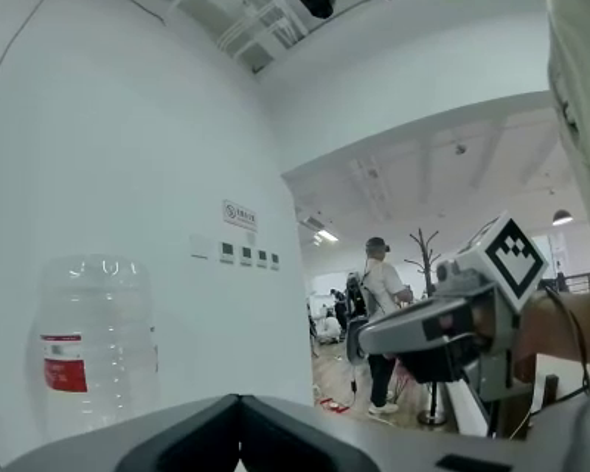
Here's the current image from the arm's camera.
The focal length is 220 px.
(1) I'd like the distance from the camera to the bottle at 98,344. Use centimeters.
Solution: 24
(2) Pick the farther one: the spot at pixel 252,310 or the spot at pixel 378,419.
Solution: spot at pixel 378,419
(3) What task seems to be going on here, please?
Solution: Possibly reaching for a clear plastic bottle
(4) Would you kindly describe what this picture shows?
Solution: A wide-angle view from a gripper shows a clear plastic bottle with a red and white label by a white wall, a hand-held device with a black and white square marker on the right, and a person in a cap and white top standing near a coat stand in the room beyond.
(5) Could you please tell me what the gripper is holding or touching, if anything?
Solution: Nothing that can be seen
